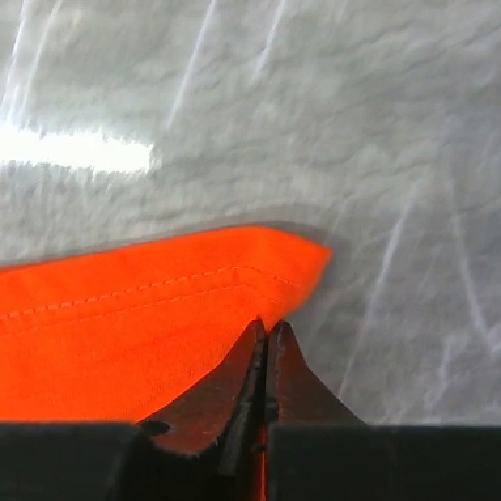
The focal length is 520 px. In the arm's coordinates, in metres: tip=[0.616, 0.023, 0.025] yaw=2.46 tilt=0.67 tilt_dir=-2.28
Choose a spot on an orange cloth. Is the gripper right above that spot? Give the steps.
Orange cloth: pixel (98, 336)
Where the gripper would land: (269, 332)
Error right in the image ≈ -0.050 m
Error up in the image ≈ 0.000 m
Image right, in the arm's axes = (cos(yaw), sin(yaw)) = (cos(2.46), sin(2.46)) = (-0.777, 0.630)
Image up, in the arm's axes = (-sin(yaw), cos(yaw)) = (-0.630, -0.777)
Move = error right * image right + error up * image up = -0.050 * (-0.777, 0.630) + 0.000 * (-0.630, -0.777) = (0.039, -0.032) m
Goal = tip + move = (0.616, 0.023) + (0.039, -0.032) = (0.655, -0.009) m
Length of the move = sqrt(0.039^2 + (-0.032)^2) = 0.050 m
Lined up (within 0.02 m)? 0.050 >= 0.02, so no
